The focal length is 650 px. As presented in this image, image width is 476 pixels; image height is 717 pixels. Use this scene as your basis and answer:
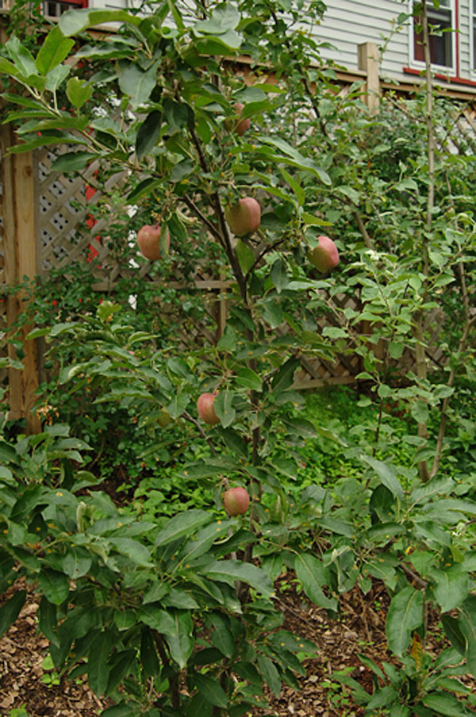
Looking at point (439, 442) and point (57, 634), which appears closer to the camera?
point (57, 634)

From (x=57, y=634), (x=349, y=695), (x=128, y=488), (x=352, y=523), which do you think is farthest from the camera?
(x=128, y=488)

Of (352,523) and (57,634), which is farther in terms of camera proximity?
(352,523)

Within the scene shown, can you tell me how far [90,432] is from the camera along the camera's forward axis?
357 centimetres

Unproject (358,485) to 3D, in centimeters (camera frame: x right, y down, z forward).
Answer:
(30, 32, 163)

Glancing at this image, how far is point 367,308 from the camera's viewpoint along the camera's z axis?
2.01 m

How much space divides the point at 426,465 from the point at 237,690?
52.2 inches

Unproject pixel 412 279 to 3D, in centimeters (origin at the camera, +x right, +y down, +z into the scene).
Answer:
(54, -24, 203)

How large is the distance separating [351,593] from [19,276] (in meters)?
2.56

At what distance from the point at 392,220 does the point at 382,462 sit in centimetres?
187

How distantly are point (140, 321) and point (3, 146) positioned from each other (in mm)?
1335

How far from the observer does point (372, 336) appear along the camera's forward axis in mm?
2291

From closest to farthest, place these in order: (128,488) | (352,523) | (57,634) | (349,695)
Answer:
1. (57,634)
2. (352,523)
3. (349,695)
4. (128,488)

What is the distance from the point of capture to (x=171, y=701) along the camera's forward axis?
1.38 m

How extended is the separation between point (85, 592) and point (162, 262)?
9.81 feet

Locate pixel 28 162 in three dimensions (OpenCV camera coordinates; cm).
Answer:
(-124, -115, 386)

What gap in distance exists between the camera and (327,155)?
236cm

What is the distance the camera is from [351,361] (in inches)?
206

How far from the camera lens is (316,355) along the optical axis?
148 cm

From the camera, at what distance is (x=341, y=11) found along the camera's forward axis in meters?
8.09

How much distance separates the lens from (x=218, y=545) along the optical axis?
1.20 meters

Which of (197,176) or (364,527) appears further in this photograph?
(364,527)

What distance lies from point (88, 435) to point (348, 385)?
235 cm
